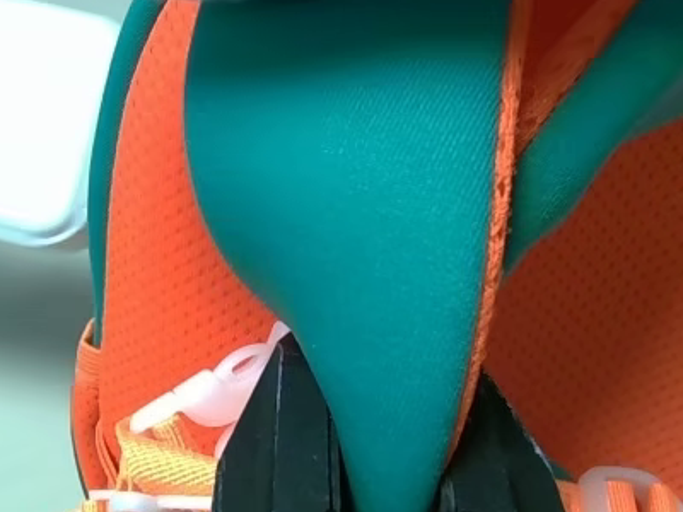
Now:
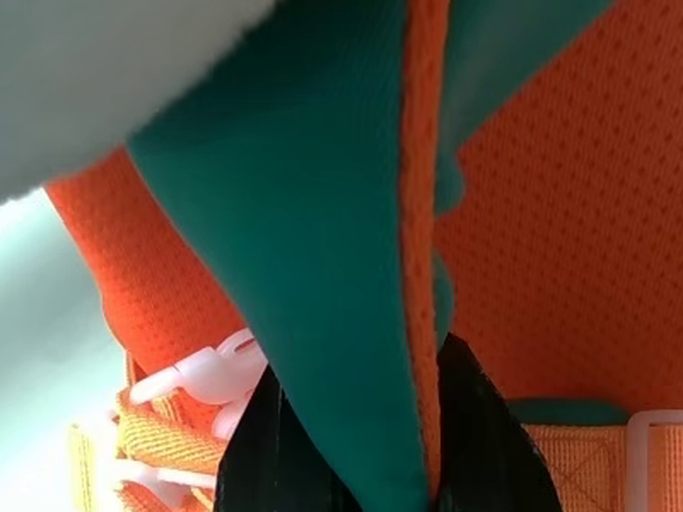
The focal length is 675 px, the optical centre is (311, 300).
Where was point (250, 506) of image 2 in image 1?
on the gripper
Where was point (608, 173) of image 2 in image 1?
hidden
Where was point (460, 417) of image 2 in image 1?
on the gripper
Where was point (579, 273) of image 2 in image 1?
out of view
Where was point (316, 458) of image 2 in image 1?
on the gripper
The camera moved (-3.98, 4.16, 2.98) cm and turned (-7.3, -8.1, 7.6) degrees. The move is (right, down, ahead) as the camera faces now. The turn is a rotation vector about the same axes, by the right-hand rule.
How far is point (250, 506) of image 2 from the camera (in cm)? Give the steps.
Same point in image 1: it moves with the camera, so can't triangulate
Depth by eye ≈ 7.9 cm
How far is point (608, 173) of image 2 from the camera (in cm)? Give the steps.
Same point in image 1: hidden, so can't triangulate
Depth by eye ≈ 10.8 cm
